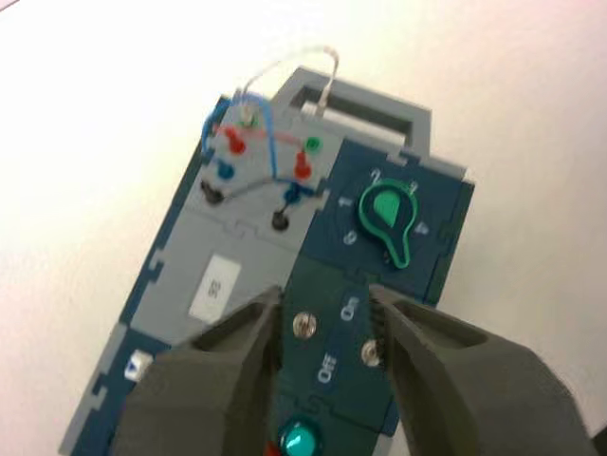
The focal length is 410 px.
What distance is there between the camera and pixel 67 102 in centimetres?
44.2

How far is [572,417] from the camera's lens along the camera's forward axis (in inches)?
2.74

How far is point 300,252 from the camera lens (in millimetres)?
315

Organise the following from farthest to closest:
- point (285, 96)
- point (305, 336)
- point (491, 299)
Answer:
point (491, 299)
point (285, 96)
point (305, 336)

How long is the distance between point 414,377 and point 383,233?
18.9cm

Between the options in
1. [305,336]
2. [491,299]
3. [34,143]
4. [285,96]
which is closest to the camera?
[305,336]

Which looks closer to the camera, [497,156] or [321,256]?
[321,256]

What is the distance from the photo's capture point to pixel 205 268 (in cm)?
31.5

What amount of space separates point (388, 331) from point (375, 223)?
0.18 meters

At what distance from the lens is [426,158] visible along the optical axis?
32.8 cm

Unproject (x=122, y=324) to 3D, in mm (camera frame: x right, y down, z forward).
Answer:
(-136, 73, 307)

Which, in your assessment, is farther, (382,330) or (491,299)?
(491,299)

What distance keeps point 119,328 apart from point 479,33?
0.46 meters

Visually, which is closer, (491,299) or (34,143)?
(491,299)

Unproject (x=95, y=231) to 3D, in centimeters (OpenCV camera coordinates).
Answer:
(-21.1, 0.3, 41.2)

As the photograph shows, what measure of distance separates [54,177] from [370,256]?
33.9 cm

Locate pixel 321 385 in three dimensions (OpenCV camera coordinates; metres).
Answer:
(0.013, 0.114, 0.296)

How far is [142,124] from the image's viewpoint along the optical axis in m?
0.43

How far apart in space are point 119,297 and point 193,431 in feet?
1.21

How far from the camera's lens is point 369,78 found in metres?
0.44

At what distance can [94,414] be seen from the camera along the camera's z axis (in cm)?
29.5

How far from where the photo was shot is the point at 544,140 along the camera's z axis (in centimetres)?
42.1

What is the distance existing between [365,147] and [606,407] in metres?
0.32
